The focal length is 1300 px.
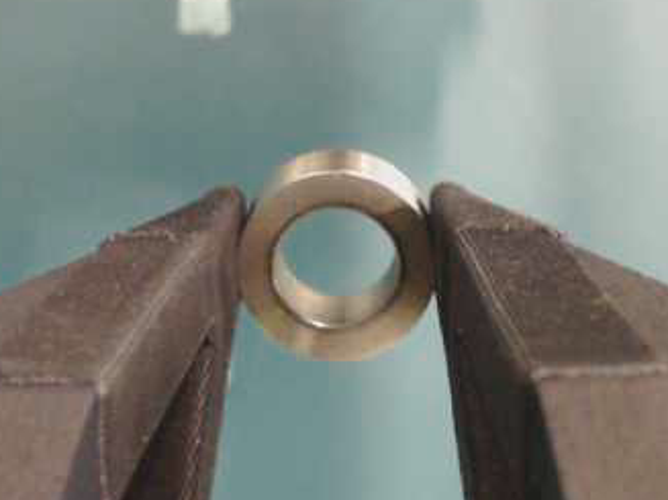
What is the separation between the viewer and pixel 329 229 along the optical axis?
299 millimetres

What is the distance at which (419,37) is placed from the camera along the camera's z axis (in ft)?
1.09

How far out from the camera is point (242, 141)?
316mm

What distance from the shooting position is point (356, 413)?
0.950 ft

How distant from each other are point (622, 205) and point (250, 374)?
0.10m

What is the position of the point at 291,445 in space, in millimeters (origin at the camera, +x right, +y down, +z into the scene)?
(-9, 42, 285)

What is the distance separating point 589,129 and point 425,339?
0.237 ft

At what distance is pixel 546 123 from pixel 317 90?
58 millimetres

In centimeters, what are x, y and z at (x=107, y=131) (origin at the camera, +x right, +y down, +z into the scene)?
(-5.5, -2.9, 31.4)

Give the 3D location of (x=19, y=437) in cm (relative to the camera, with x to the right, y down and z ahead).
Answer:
(-1.9, 1.1, 8.0)

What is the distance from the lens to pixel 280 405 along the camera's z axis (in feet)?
0.95

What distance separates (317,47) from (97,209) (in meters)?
0.07

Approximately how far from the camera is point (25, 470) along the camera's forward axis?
78 mm

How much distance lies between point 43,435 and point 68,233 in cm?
22.6

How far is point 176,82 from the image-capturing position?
32.1 cm

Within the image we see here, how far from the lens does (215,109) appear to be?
0.32 m

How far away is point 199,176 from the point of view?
311mm
